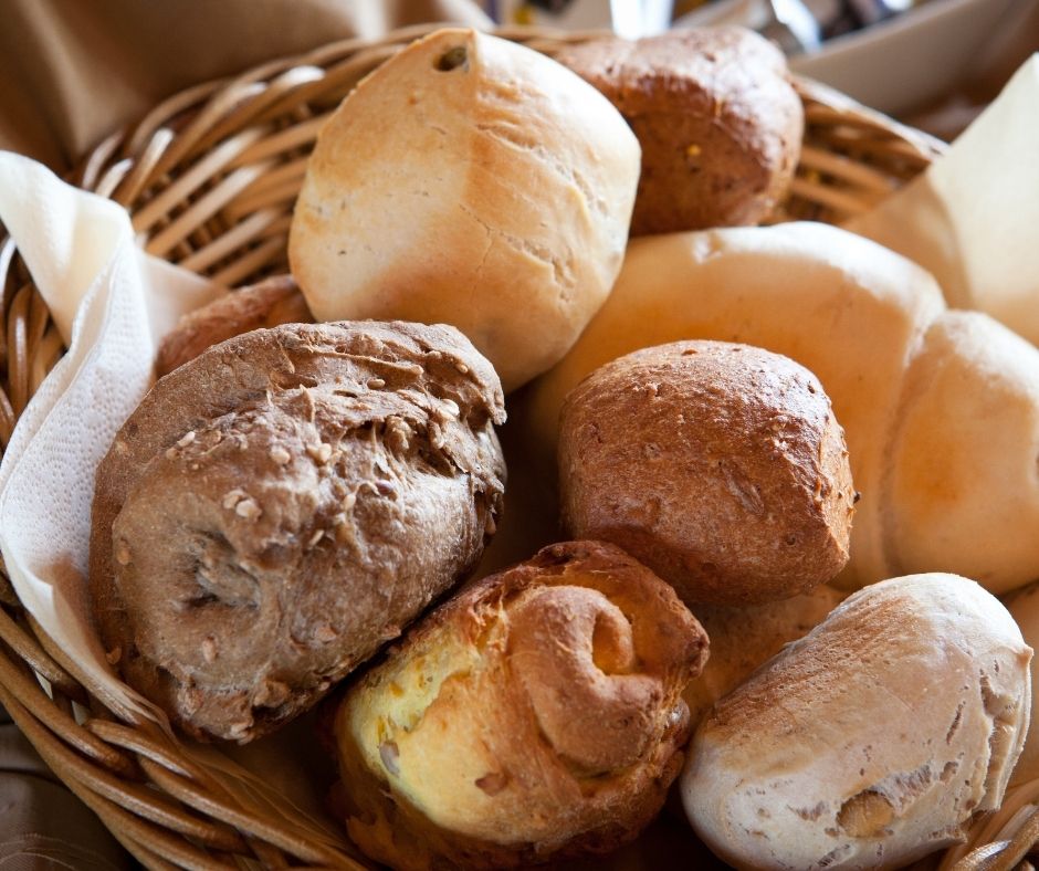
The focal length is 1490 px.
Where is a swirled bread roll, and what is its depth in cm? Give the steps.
Position in the image: (290, 514)
Opposite edges: (121, 670), (469, 345)
Span in pixels = sqrt((469 - 121)**2 + (670 - 345)**2) = 476 px
True span ~ 8.8 cm
Distance = focal length * true span / span in pixels = 1490 * 8.8 / 476 = 27.5 cm
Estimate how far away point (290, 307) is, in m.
0.349
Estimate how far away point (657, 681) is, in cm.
27.0
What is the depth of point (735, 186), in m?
0.381
